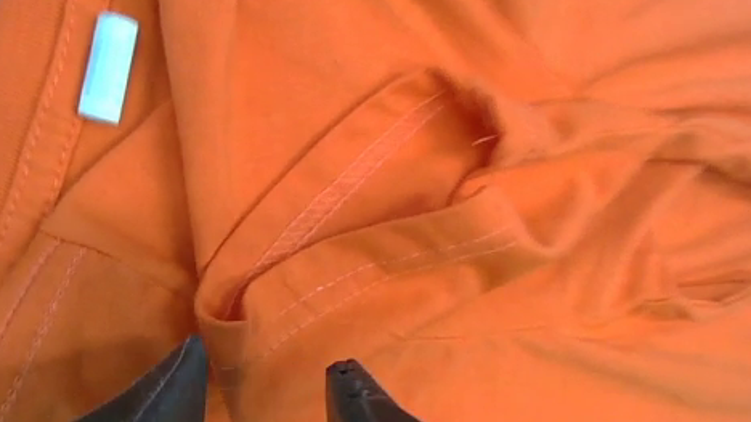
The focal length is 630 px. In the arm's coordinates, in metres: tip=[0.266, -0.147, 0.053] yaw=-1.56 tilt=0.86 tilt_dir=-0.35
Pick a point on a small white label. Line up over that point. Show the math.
Small white label: pixel (101, 101)
Going straight down, the gripper lands at: (232, 356)
Error right in the picture ≈ -0.031 m
Error up in the picture ≈ 0.069 m
Picture right, in the arm's axes = (cos(yaw), sin(yaw)) = (cos(-1.56), sin(-1.56)) = (0.011, -1.000)
Picture up, in the arm's axes = (-sin(yaw), cos(yaw)) = (1.000, 0.011)
Move = error right × picture right + error up × picture up = -0.031 × (0.011, -1.000) + 0.069 × (1.000, 0.011) = (0.069, 0.032) m
Target = tip + move = (0.266, -0.147) + (0.069, 0.032) = (0.335, -0.115) m
Length of the move = √(0.069² + 0.032²) = 0.076 m
Already lined up (within 0.02 m)? 0.076 ≥ 0.02, so no
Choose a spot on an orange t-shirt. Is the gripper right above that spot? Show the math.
Orange t-shirt: pixel (469, 146)
Going straight down, the gripper lands at: (232, 356)
Error right in the picture ≈ 0.074 m
Error up in the picture ≈ 0.060 m
Picture right, in the arm's axes = (cos(yaw), sin(yaw)) = (cos(-1.56), sin(-1.56)) = (0.011, -1.000)
Picture up, in the arm's axes = (-sin(yaw), cos(yaw)) = (1.000, 0.011)
Move = error right × picture right + error up × picture up = 0.074 × (0.011, -1.000) + 0.060 × (1.000, 0.011) = (0.061, -0.073) m
Target = tip + move = (0.266, -0.147) + (0.061, -0.073) = (0.327, -0.220) m
Length of the move = √(0.061² + (-0.073)²) = 0.095 m
Lined up (within 0.02 m)? 0.095 ≥ 0.02, so no
